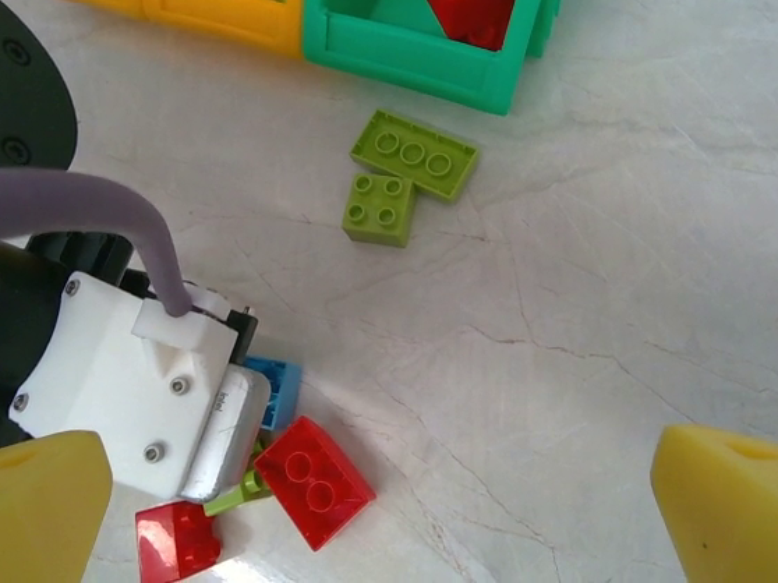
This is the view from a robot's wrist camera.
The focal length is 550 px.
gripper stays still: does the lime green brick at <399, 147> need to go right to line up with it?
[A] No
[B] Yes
[A]

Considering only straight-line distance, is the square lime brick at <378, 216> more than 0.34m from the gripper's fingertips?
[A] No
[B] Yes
[A]

